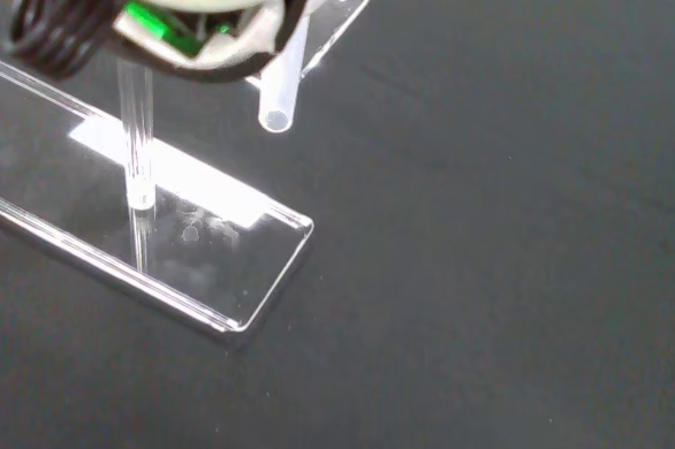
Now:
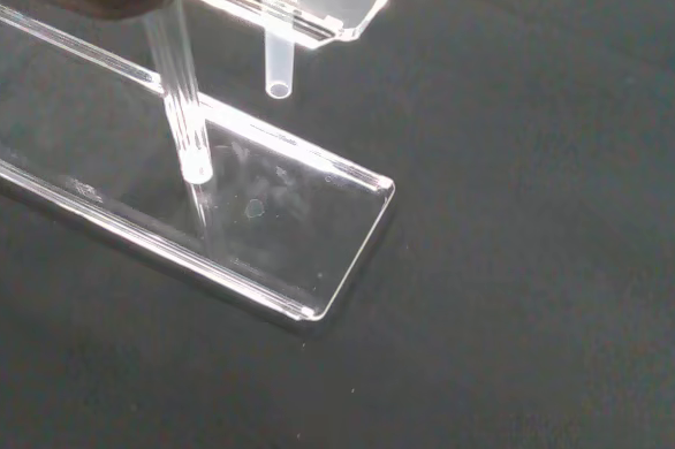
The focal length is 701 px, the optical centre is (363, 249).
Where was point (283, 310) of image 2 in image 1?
[210, 322]
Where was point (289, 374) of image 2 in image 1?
[212, 376]
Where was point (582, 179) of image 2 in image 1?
[470, 231]
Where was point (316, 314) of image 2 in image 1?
[239, 326]
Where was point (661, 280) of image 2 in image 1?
[531, 316]
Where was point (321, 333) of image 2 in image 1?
[243, 343]
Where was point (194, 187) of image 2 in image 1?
[135, 212]
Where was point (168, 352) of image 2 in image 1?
[103, 352]
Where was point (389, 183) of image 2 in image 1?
[309, 222]
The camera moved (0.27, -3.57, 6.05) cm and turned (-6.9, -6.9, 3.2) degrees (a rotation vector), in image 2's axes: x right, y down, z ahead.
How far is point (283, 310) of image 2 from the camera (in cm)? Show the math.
Match in image 1: (210, 322)
Lens distortion: small
Without the rotation = (210, 322) rotated by (6.9, 6.9, -3.2) degrees = (299, 243)
Parallax in y = 243 - 310 = -67 px
Pixels from centre = 243 - 249 = -6 px
Depth = (focal length * move down - pixels from centre * move ahead) / parallax = (701 * (-3.57) - (-6) * 6.05) / (-67) = (-2502.57 - (-36.3)) / (-67) = -2466.27 / (-67) = 36.8 cm
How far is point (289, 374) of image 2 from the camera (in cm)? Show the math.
Match in image 1: (212, 376)
Lens distortion: small
Without the rotation = (212, 376) rotated by (6.9, 6.9, -3.2) degrees = (305, 294)
Parallax in y = 294 - 374 = -80 px
Pixels from centre = 294 - 249 = 45 px
Depth = (focal length * move down - pixels from centre * move ahead) / parallax = (701 * (-3.57) - 45 * 6.05) / (-80) = (-2502.57 - 272.25) / (-80) = -2774.82 / (-80) = 34.7 cm
